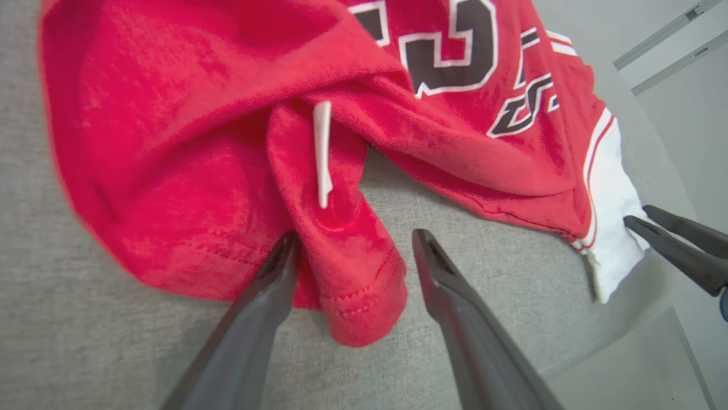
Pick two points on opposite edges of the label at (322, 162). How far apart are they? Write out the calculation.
Physical size ~ 3.5 cm
Opposite edges: (322, 102), (323, 208)
Size in pixels = sqrt((323 - 322)**2 + (208 - 102)**2) = 106 px
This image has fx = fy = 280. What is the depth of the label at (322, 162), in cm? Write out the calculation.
Depth = focal length * physical size / size in pixels = 280 * 3.5 / 106 = 9.2 cm
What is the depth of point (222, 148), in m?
0.09
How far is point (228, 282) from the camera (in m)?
0.09
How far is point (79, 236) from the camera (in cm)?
7.8
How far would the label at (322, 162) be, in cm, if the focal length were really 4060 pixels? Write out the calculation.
Depth = focal length * physical size / size in pixels = 4060 * 3.5 / 106 = 134.1 cm
